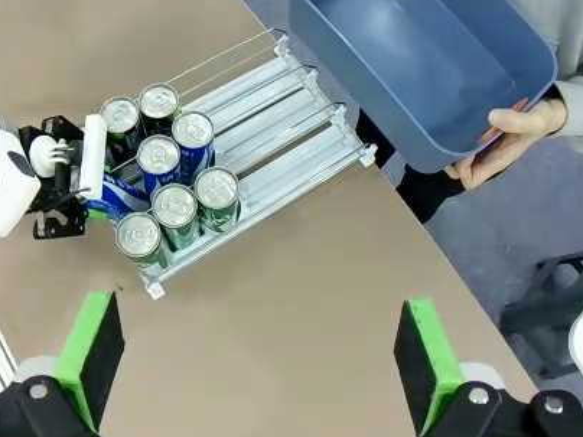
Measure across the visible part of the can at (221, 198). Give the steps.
True size ≈ 4.6 cm
Edges: (199, 201), (239, 197)
Size in the image = √((239 − 199)² + (201 − 197)²) = 40 px
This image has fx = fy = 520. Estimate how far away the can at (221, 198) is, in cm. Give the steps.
Distance from the camera = focal length × true size / size in the image = 520 × 4.6 / 40 = 59.8 cm
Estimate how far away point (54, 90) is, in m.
0.793
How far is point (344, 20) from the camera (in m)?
0.625
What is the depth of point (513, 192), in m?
1.729
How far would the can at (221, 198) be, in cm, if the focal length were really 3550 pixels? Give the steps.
Distance from the camera = focal length × true size / size in the image = 3550 × 4.6 / 40 = 408.2 cm
